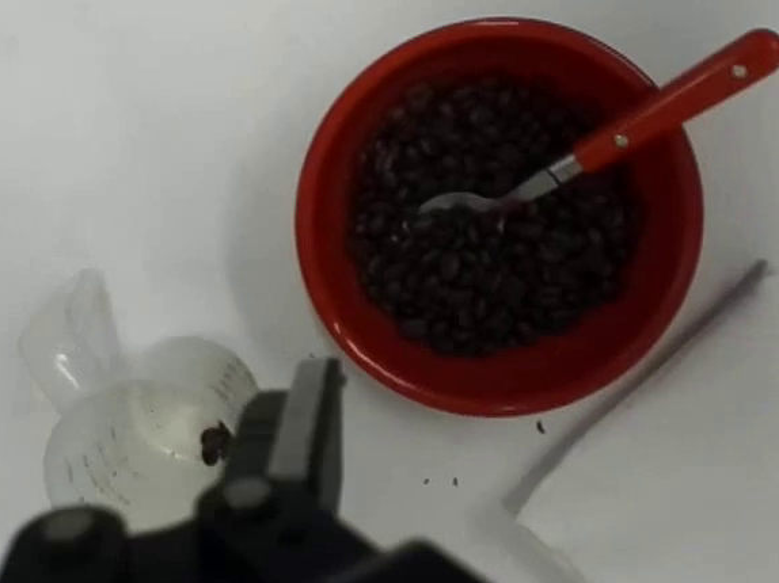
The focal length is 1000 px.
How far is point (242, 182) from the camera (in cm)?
45.2
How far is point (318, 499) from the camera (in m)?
0.123
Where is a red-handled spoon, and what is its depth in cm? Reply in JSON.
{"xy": [749, 56], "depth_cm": 35.0}
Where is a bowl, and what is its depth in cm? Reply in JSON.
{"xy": [532, 378], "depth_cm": 42.6}
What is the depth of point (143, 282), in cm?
46.5
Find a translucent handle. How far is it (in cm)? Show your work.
Pixel: (73, 358)
Edges: (50, 296), (99, 389)
Span in pixels = sqrt((99 - 50)^2 + (389 - 296)^2) = 105 px
True span ≈ 5.0 cm
Distance = focal length * true span / span in pixels = 1000 * 5.0 / 105 = 47.6 cm
